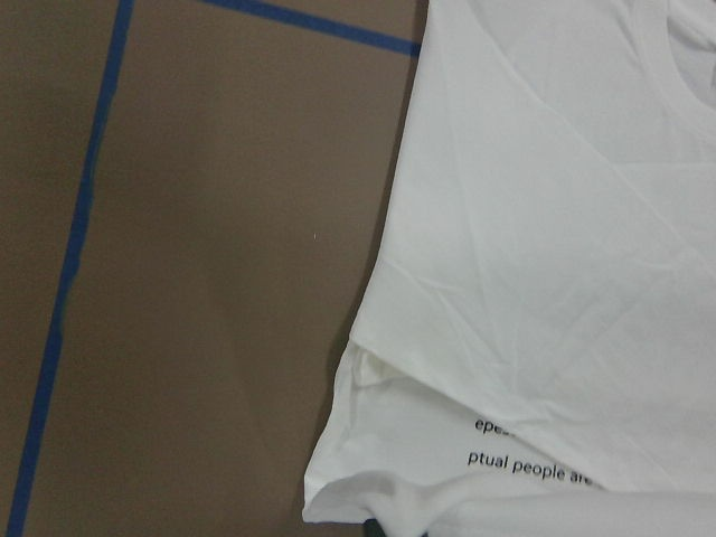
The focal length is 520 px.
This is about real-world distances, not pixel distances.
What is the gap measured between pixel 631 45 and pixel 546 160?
11.1 centimetres

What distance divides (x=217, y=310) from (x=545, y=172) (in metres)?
0.247

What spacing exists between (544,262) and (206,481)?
0.899 feet

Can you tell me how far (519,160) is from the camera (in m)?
0.367

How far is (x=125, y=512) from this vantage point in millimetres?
334

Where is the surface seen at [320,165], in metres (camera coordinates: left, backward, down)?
(0.026, -0.355, -0.073)

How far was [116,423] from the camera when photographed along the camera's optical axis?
0.335m

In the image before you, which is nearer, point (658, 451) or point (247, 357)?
point (247, 357)

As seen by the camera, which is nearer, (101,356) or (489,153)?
(101,356)

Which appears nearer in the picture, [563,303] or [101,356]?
[101,356]

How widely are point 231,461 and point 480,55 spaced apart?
1.072ft

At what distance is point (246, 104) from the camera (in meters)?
0.348

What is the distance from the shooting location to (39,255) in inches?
12.72

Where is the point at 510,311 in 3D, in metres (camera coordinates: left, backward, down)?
(-0.106, -0.362, 0.028)

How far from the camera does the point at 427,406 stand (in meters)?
0.352

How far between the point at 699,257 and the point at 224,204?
1.139ft

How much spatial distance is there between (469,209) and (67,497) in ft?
1.059

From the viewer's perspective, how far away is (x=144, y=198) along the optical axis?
338 mm

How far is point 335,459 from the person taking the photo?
13.50 inches

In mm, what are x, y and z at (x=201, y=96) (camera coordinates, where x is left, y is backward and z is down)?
(103, -344, -116)

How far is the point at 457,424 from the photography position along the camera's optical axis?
1.163ft
